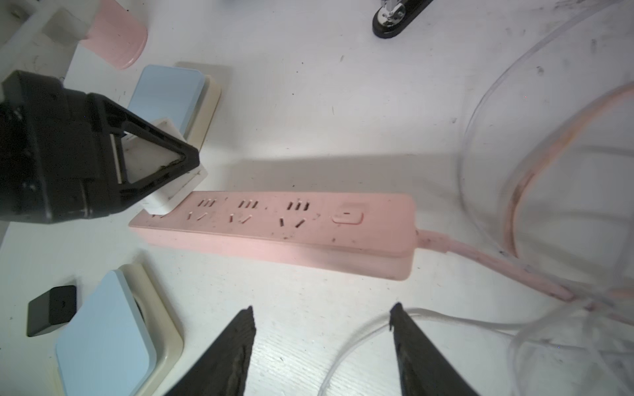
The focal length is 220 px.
1. Scanning the photo from right to left, which object comes up first: the pink power strip or the white charger adapter? Answer in JSON.
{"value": "the pink power strip"}
2. Should the camera swing right or left to carry the white charger adapter away from the centre of the view? Answer in JSON.
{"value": "right"}
